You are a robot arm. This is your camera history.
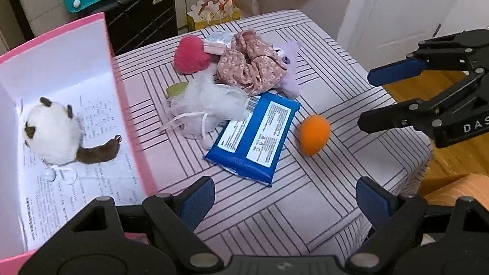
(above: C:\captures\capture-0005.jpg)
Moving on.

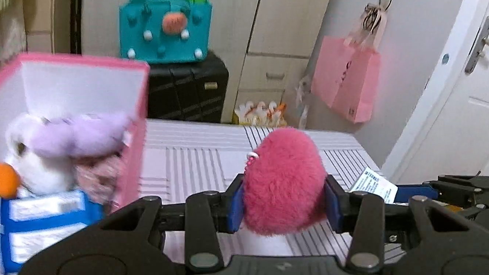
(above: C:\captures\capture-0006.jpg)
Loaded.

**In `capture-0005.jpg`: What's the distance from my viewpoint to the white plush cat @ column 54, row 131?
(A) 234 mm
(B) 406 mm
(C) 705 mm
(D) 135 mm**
A

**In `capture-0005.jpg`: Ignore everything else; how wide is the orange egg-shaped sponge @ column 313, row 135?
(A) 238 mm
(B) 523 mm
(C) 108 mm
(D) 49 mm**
D

